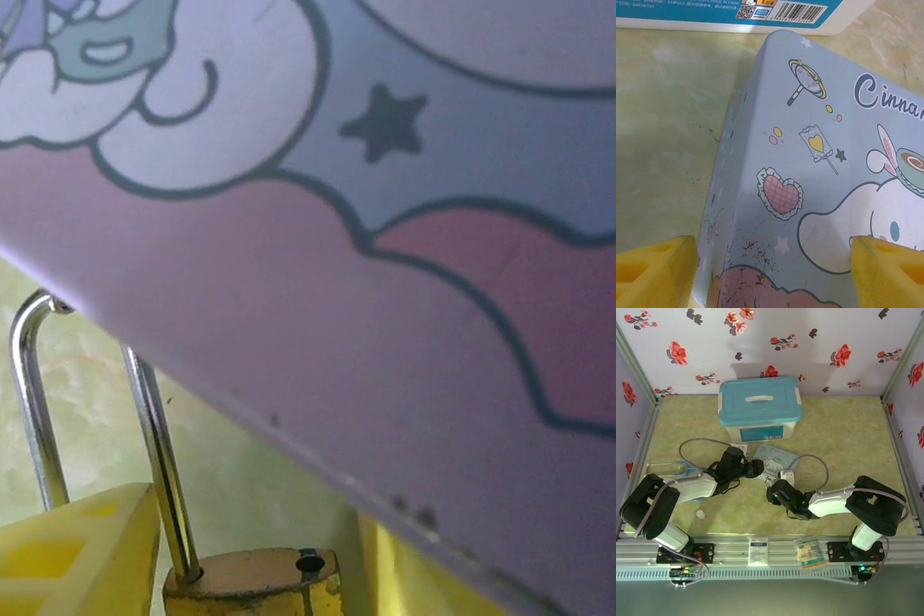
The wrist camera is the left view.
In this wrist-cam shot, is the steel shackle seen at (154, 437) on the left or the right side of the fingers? Left
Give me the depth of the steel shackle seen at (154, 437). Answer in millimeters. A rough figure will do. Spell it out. Eighty-six millimetres
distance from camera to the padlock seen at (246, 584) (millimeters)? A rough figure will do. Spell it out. Eighty millimetres
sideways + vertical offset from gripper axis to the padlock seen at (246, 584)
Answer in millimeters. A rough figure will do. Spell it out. Two millimetres to the left, then two millimetres down
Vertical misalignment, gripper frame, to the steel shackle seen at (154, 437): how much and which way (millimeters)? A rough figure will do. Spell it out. Sixteen millimetres up
